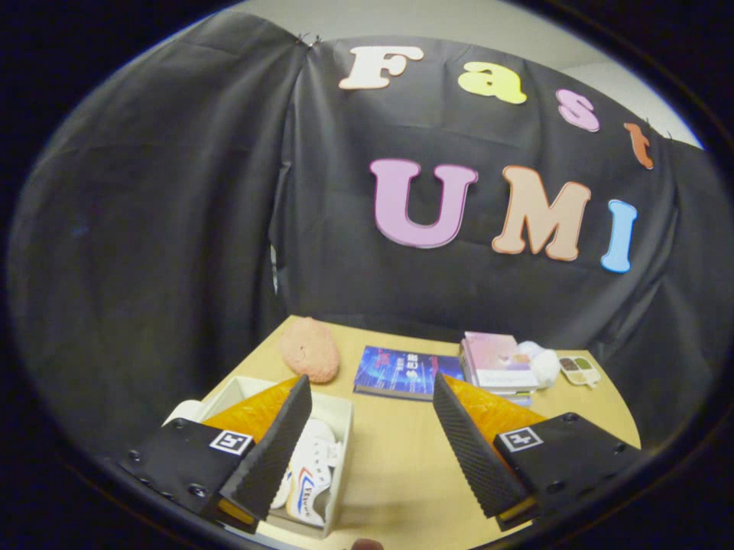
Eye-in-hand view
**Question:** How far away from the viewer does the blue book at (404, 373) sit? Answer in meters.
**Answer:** 0.536 m.

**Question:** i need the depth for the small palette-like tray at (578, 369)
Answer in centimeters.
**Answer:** 51.1 cm.

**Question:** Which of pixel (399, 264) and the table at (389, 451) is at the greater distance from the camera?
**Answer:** Pixel (399, 264).

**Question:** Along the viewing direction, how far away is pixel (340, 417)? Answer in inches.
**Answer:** 12.2 in.

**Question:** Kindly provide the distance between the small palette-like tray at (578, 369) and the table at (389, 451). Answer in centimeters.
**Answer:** 63.6 cm.

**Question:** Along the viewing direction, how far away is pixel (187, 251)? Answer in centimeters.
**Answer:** 55.9 cm.

